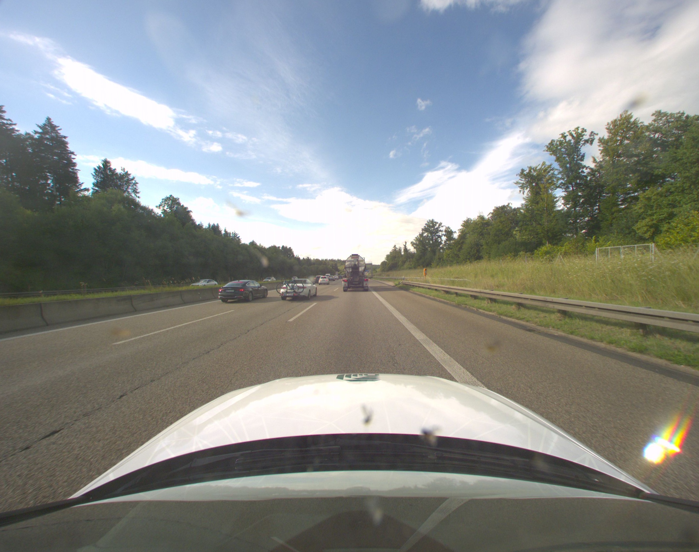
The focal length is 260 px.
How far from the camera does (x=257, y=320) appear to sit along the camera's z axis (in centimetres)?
937

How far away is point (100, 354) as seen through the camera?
213 inches

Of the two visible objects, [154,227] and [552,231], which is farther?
[552,231]

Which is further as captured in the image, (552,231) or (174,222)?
(552,231)

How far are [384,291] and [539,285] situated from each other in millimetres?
12778

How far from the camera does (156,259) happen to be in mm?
40811

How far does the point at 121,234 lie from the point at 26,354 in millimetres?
38135

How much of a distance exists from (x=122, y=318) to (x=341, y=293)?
14049mm

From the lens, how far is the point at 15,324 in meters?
8.16

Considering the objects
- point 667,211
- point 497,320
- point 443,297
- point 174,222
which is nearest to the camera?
point 497,320

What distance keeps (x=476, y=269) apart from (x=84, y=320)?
25501 mm

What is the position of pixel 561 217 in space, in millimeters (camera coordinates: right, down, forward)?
(41696, -11300, 52759)

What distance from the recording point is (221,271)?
63.2 m

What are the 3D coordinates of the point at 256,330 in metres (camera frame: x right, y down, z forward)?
(-2.81, 1.58, 7.52)

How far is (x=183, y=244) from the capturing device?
154ft

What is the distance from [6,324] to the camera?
7.99 m

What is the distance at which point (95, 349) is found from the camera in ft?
18.8

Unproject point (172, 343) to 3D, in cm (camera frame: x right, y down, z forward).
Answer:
(-434, 162, 625)

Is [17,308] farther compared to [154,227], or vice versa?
[154,227]

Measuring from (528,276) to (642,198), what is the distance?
27.3 m

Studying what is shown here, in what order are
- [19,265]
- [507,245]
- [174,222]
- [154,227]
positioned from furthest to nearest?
1. [507,245]
2. [174,222]
3. [154,227]
4. [19,265]

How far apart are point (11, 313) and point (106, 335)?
4.02 m

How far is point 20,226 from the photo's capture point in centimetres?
2959
